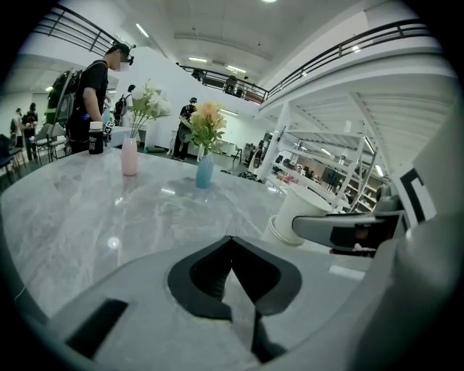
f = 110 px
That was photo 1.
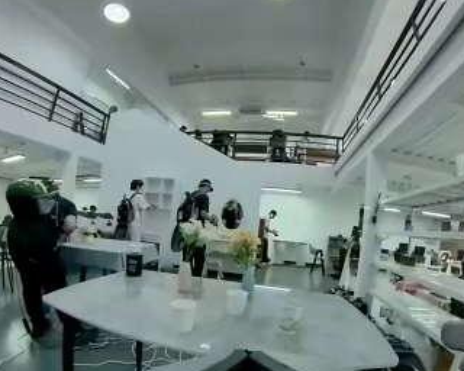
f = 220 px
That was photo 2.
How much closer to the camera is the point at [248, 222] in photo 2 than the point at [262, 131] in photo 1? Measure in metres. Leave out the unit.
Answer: 0.92
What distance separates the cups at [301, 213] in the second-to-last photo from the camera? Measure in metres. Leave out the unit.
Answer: 0.13
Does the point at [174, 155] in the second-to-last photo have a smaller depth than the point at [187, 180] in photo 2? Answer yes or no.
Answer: yes
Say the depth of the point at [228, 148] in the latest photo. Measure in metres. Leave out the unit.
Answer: 6.12
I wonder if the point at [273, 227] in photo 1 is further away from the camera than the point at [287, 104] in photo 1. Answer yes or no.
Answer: no
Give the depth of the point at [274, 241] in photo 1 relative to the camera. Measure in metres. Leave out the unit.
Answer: 0.16
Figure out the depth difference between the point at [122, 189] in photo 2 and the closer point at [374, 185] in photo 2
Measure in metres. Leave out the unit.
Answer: 1.67
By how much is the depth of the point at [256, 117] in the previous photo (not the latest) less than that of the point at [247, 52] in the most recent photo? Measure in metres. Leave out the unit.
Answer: 1.10
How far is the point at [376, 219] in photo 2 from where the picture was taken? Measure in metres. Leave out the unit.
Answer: 2.75
